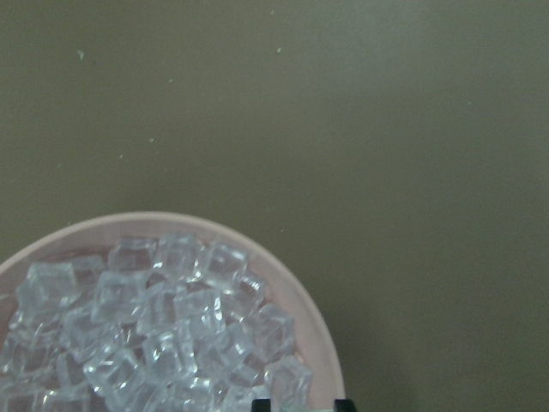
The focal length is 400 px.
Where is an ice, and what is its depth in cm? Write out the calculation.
Location: (288, 377)
Edges: (266, 383), (310, 379)
Size in the image = sqrt((310 - 266)^2 + (383 - 379)^2) = 44 px
Real size: about 2.6 cm
Distance = focal length * real size / size in the image = 400 * 2.6 / 44 = 23.6 cm
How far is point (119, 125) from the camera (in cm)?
30.1
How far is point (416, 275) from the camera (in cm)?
32.2
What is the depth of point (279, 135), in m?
0.322
